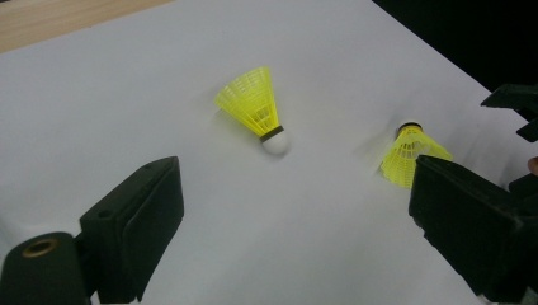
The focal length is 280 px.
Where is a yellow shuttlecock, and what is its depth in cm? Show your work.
Position in the image: (396, 164)
Opposite edges: (391, 180), (431, 137)
Span in the image = √((431 - 391)² + (180 - 137)²) = 59 px
Actual span ≈ 6.0 cm
Distance = focal length · actual span / span in the image = 280 · 6.0 / 59 = 28.5 cm
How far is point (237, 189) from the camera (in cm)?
25.8
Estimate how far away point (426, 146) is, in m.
0.285
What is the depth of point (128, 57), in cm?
29.9
